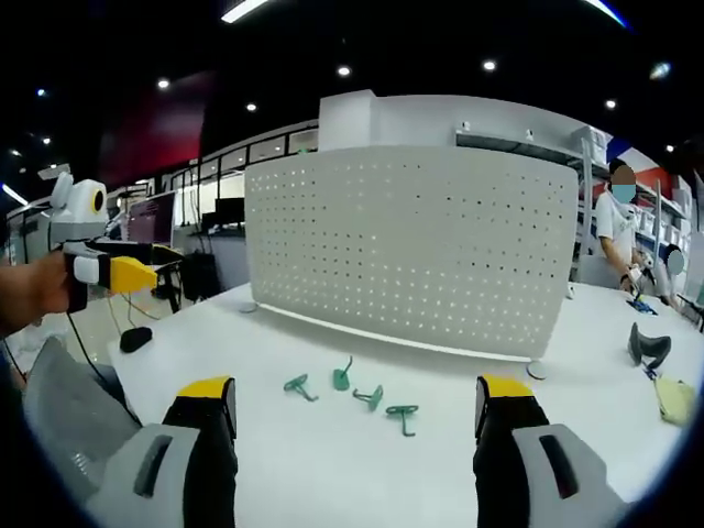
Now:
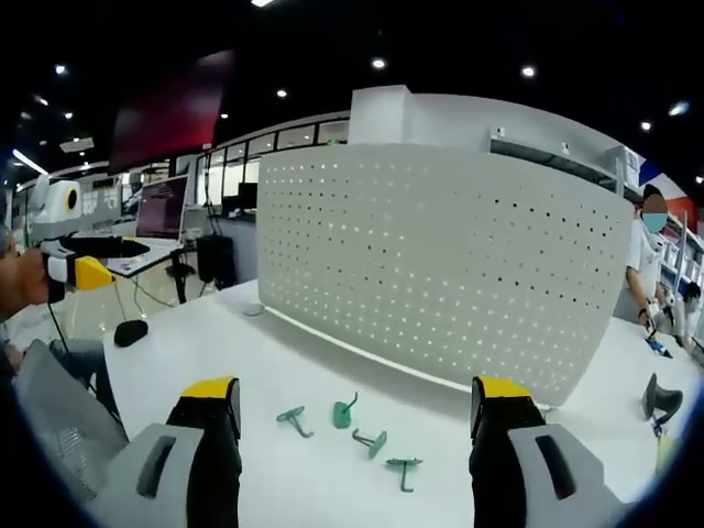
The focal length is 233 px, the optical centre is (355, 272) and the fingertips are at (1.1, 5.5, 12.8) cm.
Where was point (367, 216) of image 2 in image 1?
[346, 212]
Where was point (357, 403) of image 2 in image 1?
[352, 366]
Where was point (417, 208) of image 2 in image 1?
[391, 202]
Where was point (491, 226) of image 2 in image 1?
[460, 214]
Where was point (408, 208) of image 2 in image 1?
[383, 204]
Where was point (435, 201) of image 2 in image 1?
[407, 196]
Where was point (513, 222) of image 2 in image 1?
[480, 209]
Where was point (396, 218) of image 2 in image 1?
[372, 213]
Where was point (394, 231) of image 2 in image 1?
[370, 223]
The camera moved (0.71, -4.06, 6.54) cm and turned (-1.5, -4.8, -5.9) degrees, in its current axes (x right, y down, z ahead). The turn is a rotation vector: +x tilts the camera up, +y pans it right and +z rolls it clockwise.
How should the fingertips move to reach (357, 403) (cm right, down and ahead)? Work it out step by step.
In image 1: (352, 366)
Lens distortion: too large to triangulate
Estimated depth ≈ 30.9 cm
Right of the camera ≈ 0.3 cm
Down from the camera ≈ 19.6 cm
Offset = (right, down, depth) - fingertips = (0.3, 19.6, 30.9) - (1.1, 5.5, 12.8) = (-0.8, 14.1, 18.1) cm
Would the fingertips close on that exact spot? no
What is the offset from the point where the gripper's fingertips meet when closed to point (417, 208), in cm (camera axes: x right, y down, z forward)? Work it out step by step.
In image 1: (391, 202)
Lens distortion: small
With the camera's turn undone = (391, 202) rotated by (1.5, 4.8, 5.9) degrees = (419, 199)
Disparity in y = 199 - 208 = -9 px, too small to triangulate
Estimated depth ≈ 31.5 cm
Right of the camera ≈ 8.8 cm
Down from the camera ≈ -9.1 cm
Offset = (right, down, depth) - fingertips = (8.8, -9.1, 31.5) - (1.1, 5.5, 12.8) = (7.7, -14.6, 18.7) cm
Would the fingertips close on that exact spot? no
